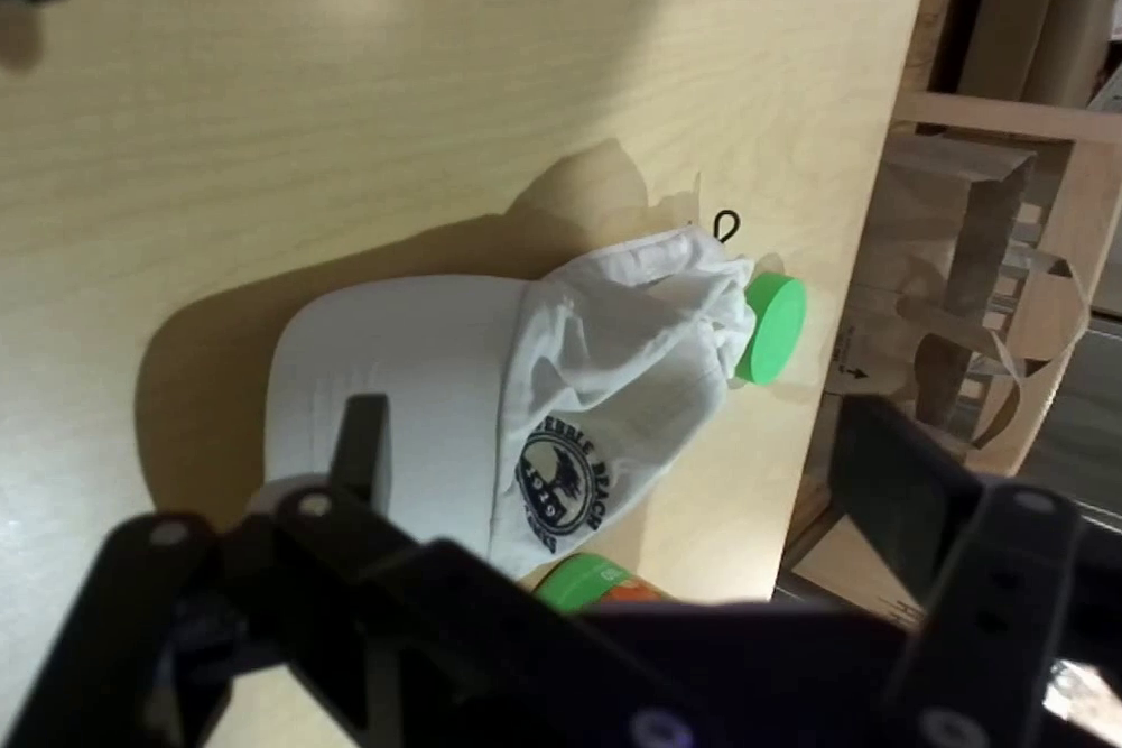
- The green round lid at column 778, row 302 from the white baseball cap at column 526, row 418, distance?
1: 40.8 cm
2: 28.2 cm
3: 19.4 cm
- 2: 28.2 cm
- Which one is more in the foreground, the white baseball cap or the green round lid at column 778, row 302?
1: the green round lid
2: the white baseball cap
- 2: the white baseball cap
